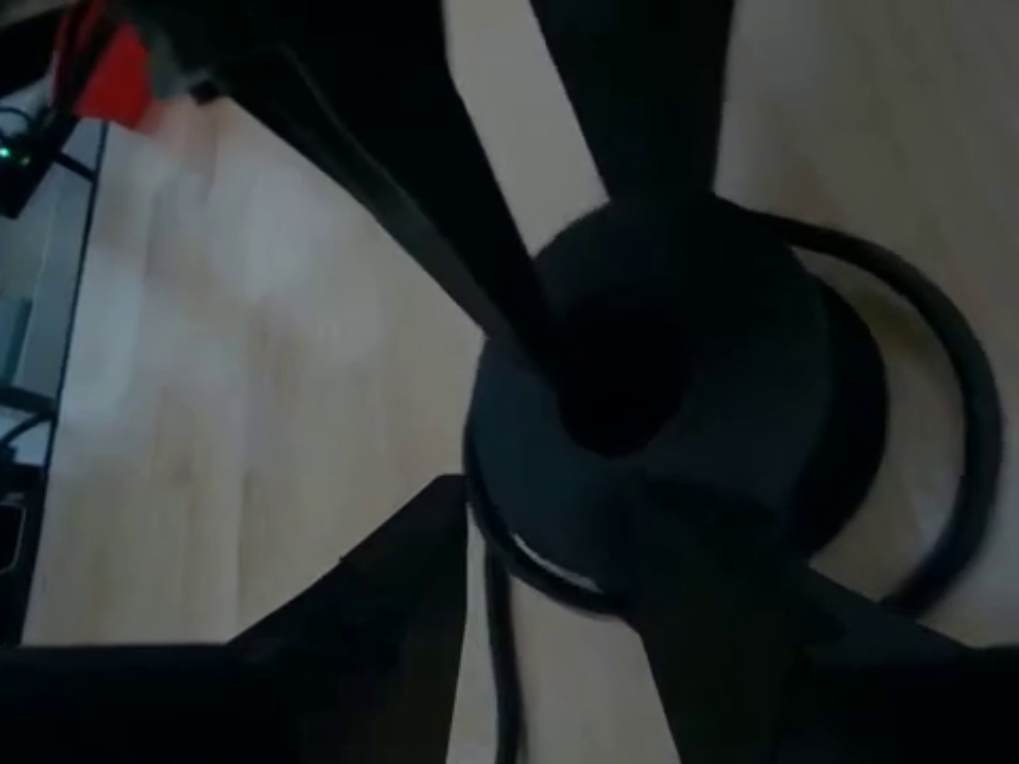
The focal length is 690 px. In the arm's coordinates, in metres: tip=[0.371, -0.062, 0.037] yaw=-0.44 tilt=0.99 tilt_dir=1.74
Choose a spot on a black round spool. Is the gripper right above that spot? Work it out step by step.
Black round spool: pixel (724, 395)
Where the gripper would land: (586, 513)
Error right in the picture ≈ 0.025 m
Error up in the picture ≈ 0.015 m
Picture right, in the arm's axes = (cos(yaw), sin(yaw)) = (cos(-0.44), sin(-0.44)) = (0.905, -0.426)
Picture up, in the arm's axes = (-sin(yaw), cos(yaw)) = (0.426, 0.905)
Move = error right × picture right + error up × picture up = 0.025 × (0.905, -0.426) + 0.015 × (0.426, 0.905) = (0.029, 0.003) m
Goal = tip + move = (0.371, -0.062) + (0.029, 0.003) = (0.400, -0.059) m
Length of the move = √(0.029² + 0.003²) = 0.029 m
Lined up (within 0.02 m)? 0.029 ≥ 0.02, so no
